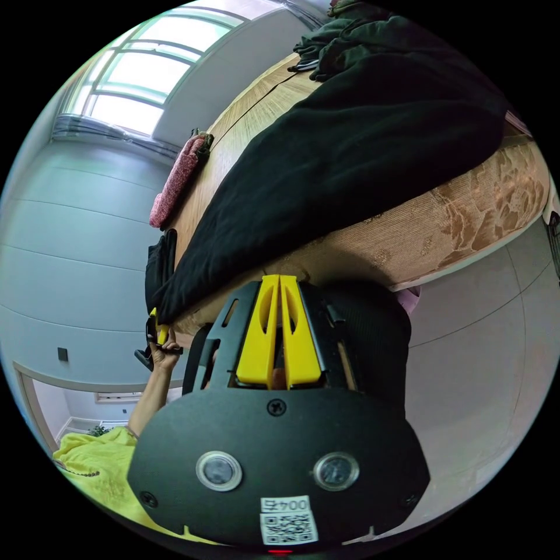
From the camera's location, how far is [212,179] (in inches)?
17.90

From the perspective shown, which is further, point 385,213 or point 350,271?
point 350,271

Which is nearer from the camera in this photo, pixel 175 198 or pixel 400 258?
pixel 400 258

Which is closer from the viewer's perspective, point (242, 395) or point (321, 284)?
point (242, 395)

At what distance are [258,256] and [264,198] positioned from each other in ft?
0.222

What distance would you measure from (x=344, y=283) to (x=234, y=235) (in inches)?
5.87

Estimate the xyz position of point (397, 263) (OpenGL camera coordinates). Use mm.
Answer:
(132, 23, -157)

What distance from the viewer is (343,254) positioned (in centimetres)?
16.6

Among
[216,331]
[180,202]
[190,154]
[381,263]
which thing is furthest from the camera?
[180,202]

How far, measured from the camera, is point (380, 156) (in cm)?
9.0

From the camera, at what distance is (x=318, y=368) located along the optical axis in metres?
0.062

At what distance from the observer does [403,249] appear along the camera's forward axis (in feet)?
0.464

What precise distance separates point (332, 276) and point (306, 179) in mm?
110

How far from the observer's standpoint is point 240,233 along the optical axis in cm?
18.9

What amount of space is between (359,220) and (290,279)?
0.092 meters

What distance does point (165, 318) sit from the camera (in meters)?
0.449

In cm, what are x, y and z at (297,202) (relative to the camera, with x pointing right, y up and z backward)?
(1.5, 7.4, -13.6)

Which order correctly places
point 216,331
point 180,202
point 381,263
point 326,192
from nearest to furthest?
point 216,331 → point 326,192 → point 381,263 → point 180,202

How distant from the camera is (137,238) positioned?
1165mm

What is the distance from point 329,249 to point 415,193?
4.04 inches

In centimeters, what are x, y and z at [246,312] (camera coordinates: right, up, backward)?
(-1.9, -1.5, -8.7)

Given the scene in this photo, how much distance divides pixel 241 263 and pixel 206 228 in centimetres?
16.1

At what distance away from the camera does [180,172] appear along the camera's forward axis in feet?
1.863
